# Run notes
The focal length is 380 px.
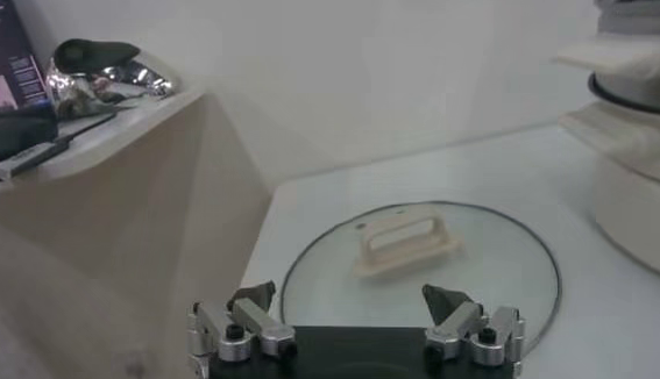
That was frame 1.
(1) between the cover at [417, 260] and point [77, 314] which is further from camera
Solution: point [77, 314]
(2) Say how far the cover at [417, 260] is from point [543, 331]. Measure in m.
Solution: about 0.143 meters
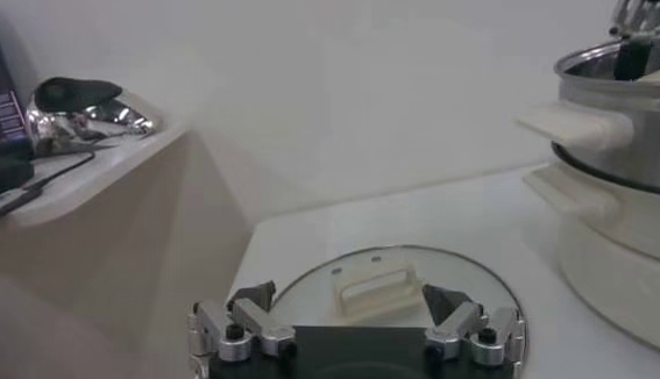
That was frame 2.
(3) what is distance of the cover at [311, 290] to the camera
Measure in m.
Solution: about 0.479 meters
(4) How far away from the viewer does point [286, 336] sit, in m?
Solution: about 0.149 meters
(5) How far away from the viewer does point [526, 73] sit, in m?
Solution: about 0.610 meters
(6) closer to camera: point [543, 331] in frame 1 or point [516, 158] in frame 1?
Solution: point [543, 331] in frame 1
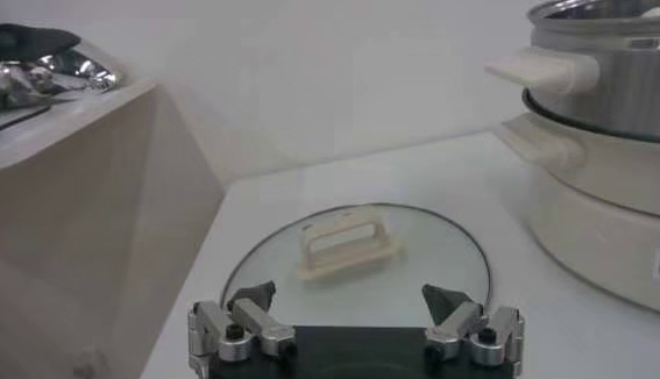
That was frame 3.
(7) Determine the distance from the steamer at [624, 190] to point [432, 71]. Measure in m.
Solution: about 0.406 meters
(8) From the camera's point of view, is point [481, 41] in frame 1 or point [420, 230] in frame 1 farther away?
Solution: point [481, 41] in frame 1
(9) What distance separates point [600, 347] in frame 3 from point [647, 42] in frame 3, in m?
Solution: about 0.217 meters
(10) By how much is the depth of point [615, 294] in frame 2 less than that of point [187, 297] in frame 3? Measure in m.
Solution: 0.114 meters
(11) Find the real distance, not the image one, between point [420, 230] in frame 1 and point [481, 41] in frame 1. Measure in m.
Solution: about 0.368 meters
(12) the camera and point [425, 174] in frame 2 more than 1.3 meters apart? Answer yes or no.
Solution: no
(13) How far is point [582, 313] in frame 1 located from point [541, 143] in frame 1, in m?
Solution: about 0.347 meters
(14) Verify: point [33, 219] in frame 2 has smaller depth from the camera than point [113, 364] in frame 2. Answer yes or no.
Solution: yes
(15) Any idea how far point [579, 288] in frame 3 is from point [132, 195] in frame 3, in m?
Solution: about 0.705 meters
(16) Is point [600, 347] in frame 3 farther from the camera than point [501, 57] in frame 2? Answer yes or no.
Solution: no
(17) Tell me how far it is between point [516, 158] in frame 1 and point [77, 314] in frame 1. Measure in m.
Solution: about 0.979 meters
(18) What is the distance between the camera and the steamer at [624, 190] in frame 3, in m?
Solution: about 0.272 meters
